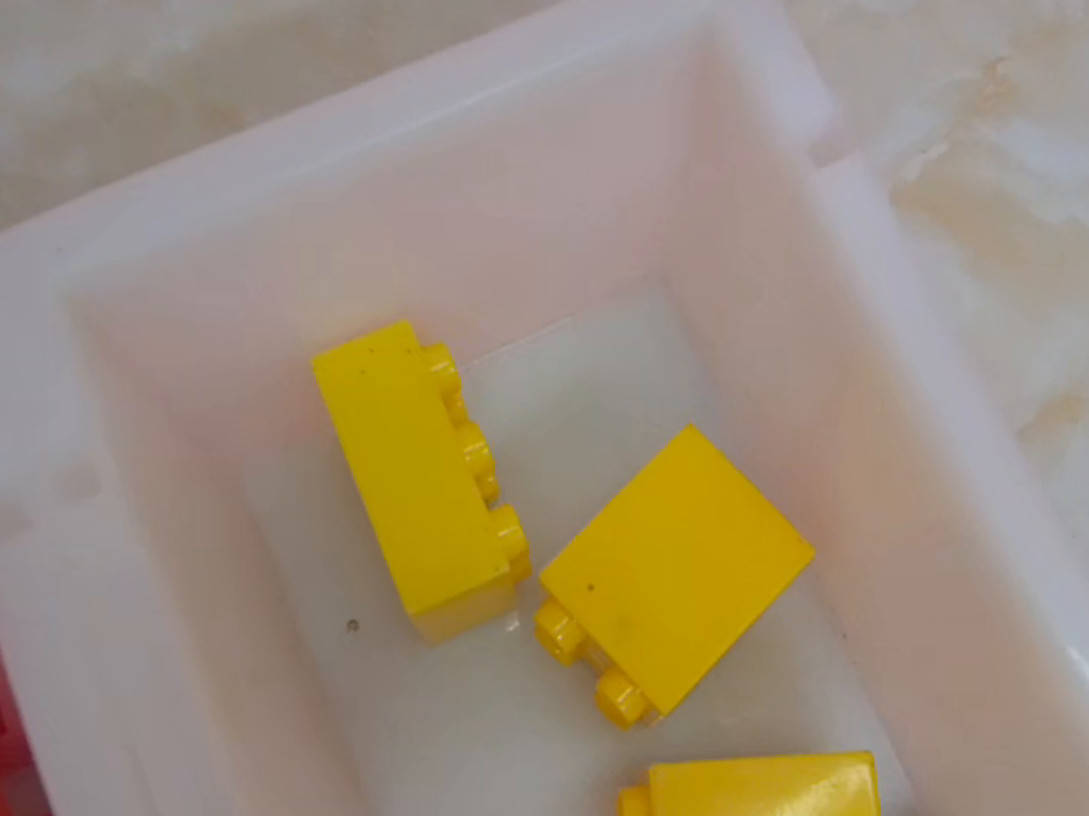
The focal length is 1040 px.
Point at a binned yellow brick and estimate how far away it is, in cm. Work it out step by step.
Position in the image: (387, 381)
Endpoints: (364, 503), (490, 453)
Span in pixels = sqrt((490 - 364)**2 + (503 - 453)**2) = 136 px
Actual span ~ 2.4 cm
Distance = focal length * actual span / span in pixels = 1040 * 2.4 / 136 = 18.4 cm
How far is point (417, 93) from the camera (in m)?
0.146
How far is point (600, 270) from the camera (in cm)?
20.7
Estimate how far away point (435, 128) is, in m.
0.146
